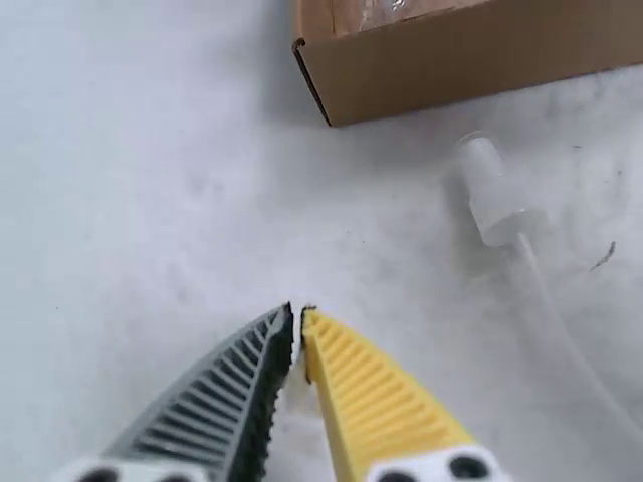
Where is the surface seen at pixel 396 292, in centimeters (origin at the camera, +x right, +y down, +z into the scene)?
(2.8, 1.9, 17.4)

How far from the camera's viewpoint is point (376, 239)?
0.609 feet

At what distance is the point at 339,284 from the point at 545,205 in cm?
8.4

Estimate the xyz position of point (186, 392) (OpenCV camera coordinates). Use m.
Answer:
(-0.028, 0.031, 0.094)

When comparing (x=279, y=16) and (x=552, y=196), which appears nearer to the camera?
(x=552, y=196)

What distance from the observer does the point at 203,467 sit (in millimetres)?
76

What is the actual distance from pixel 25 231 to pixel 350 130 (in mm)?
182

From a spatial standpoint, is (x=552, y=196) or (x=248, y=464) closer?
(x=248, y=464)

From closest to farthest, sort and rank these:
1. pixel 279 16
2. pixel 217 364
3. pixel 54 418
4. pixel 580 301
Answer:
pixel 217 364 < pixel 580 301 < pixel 54 418 < pixel 279 16

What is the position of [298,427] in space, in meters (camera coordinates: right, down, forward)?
(-0.009, 0.066, 0.162)

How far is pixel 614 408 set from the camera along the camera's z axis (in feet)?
0.458

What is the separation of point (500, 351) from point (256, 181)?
129mm

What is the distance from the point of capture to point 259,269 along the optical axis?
19.5 cm

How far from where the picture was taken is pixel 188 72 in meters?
0.262

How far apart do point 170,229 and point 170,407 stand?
0.140 meters

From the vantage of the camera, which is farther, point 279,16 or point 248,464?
point 279,16

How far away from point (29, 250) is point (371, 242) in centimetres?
18.1

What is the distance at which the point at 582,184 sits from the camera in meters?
0.171

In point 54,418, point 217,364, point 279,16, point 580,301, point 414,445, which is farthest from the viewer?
point 279,16

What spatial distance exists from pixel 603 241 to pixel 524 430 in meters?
0.071

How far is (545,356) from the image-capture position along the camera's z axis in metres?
0.151

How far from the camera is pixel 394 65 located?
17.9cm

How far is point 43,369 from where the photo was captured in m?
0.205
